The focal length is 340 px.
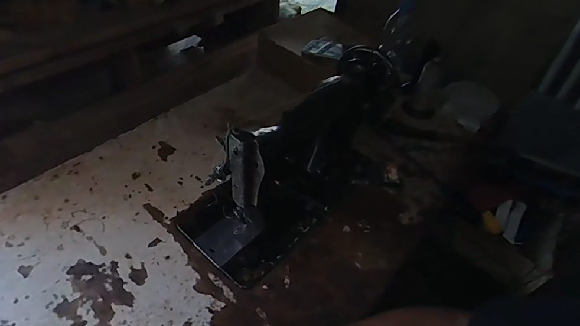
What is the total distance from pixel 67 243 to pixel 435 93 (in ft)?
2.696

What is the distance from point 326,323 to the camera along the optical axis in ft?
1.526

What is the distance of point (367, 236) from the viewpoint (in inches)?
22.83

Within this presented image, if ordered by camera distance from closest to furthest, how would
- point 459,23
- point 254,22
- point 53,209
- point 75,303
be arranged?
1. point 75,303
2. point 53,209
3. point 459,23
4. point 254,22

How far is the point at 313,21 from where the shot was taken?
2.982 feet

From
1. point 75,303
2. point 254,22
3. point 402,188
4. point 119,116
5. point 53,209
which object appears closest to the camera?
point 75,303

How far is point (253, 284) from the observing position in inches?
19.56

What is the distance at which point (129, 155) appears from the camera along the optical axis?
651 mm

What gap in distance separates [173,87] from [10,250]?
506mm

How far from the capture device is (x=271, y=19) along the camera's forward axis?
104.5cm

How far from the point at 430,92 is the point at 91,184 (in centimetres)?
76.4

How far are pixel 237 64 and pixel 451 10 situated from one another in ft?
1.798

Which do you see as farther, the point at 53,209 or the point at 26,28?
the point at 26,28

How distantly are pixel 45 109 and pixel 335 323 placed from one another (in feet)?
2.287

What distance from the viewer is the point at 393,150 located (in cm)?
69.8

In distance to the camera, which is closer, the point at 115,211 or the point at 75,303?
the point at 75,303

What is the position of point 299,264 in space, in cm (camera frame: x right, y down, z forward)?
(1.5, 15.8, 52.5)

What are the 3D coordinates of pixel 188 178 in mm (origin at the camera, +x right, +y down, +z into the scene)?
(-189, 28, 625)

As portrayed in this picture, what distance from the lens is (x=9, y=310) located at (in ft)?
1.459

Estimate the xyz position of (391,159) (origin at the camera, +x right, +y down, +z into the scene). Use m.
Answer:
(0.210, -0.008, 0.694)

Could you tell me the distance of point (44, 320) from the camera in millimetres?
439

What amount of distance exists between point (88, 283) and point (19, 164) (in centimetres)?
32.9

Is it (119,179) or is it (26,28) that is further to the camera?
(26,28)
